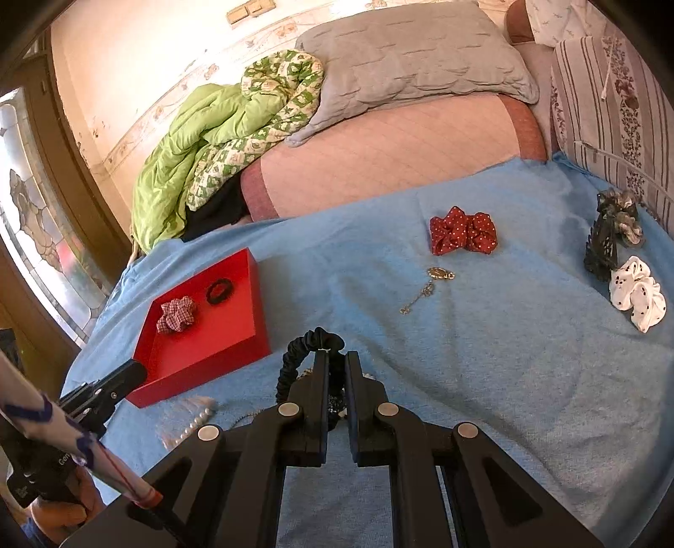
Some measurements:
Of the pair the point at 293,87 and the point at 195,180, the one farther out is the point at 195,180.
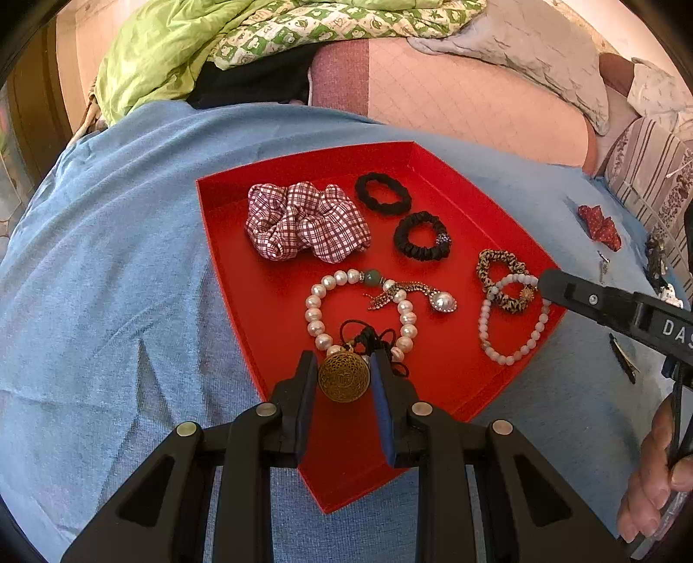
Of the pair the point at 475,284 and the point at 408,394, the one farther out is the point at 475,284.
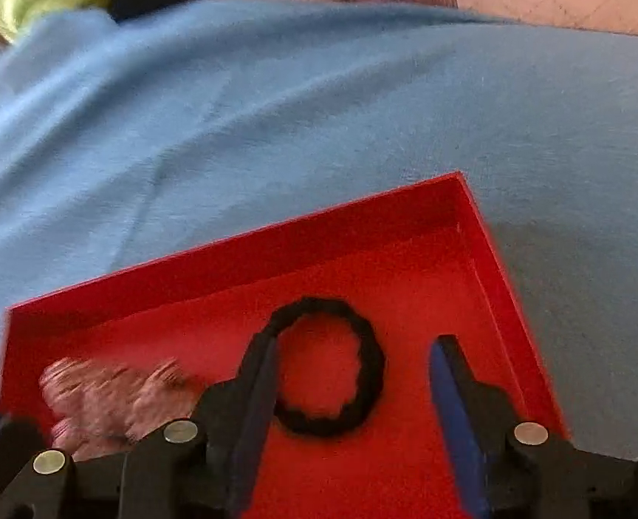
Of the pair the point at 119,497 and the point at 467,262, the one farther out is the point at 467,262.
